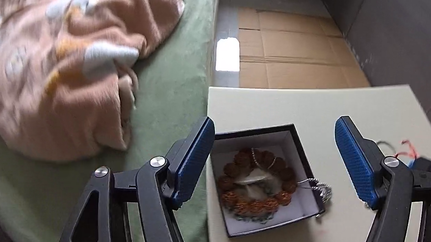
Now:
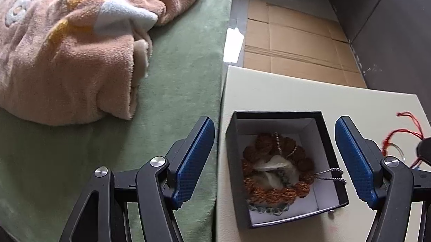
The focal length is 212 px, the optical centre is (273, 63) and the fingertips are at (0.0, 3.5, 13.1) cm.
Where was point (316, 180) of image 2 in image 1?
[298, 189]
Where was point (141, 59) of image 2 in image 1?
[127, 95]
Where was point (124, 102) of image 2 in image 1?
[118, 136]
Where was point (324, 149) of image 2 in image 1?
[300, 160]
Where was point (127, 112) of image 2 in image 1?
[122, 143]
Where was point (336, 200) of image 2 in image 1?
[316, 207]
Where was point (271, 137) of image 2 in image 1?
[248, 153]
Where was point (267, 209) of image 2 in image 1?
[252, 219]
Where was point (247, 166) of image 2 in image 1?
[227, 181]
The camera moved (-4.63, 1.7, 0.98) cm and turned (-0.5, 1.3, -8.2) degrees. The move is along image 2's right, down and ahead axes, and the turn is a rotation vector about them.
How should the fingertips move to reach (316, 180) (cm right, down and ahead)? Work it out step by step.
Same point in image 1: (298, 189)
Lens distortion: too large to triangulate
Estimated depth ~ 21.7 cm
Right of the camera ~ 5.1 cm
Down from the camera ~ 13.8 cm
From the fingertips = (right, down, depth) - fingertips = (5.1, 13.8, 21.7) - (0.0, 3.5, 13.1) = (5.1, 10.3, 8.6) cm
Between the fingers? no
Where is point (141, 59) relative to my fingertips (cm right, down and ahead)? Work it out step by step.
Same point in image 1: (127, 95)
Lens distortion: too large to triangulate
Estimated depth ~ 21.7 cm
Right of the camera ~ -15.6 cm
Down from the camera ~ -0.4 cm
From the fingertips = (right, down, depth) - fingertips = (-15.6, -0.4, 21.7) - (0.0, 3.5, 13.1) = (-15.6, -3.9, 8.6) cm
Between the fingers? no
